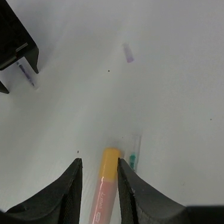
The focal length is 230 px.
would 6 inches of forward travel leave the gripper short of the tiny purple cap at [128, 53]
yes
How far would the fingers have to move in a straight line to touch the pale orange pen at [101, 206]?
6.8 inches
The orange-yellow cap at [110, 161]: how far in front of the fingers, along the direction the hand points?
3.7 inches
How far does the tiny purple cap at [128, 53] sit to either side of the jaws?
1.8 inches to the right
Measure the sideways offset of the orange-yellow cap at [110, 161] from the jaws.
0.5 inches to the right
